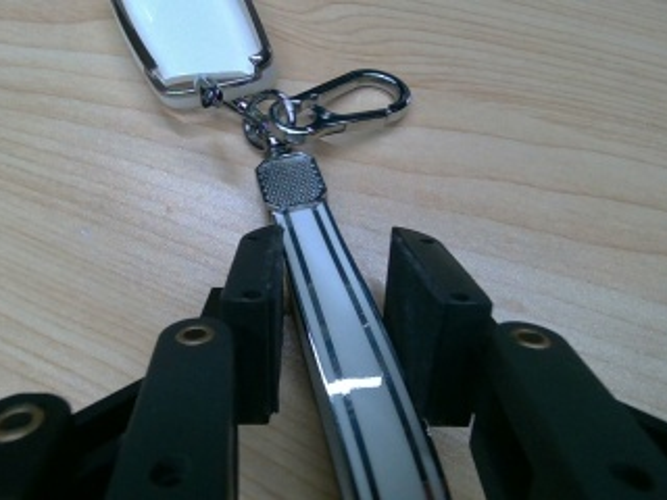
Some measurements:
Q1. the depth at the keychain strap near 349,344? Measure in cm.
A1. 8.7 cm

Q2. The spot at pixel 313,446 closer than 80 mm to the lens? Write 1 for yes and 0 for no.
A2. 0

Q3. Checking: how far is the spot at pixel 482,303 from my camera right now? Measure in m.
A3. 0.071 m

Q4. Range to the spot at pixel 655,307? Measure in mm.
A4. 119 mm

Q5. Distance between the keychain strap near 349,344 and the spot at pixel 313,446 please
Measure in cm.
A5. 3.0 cm

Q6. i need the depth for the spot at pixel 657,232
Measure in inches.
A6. 5.1 in

